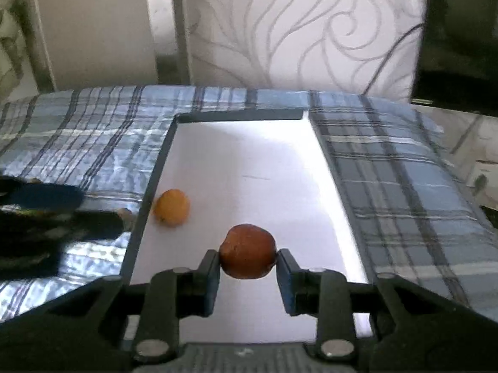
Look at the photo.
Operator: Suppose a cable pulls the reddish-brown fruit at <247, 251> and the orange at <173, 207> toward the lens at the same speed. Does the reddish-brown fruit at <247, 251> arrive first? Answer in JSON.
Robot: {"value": "yes"}
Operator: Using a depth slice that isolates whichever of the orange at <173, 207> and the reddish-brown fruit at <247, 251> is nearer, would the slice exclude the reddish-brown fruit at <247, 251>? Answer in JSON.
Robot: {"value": "no"}
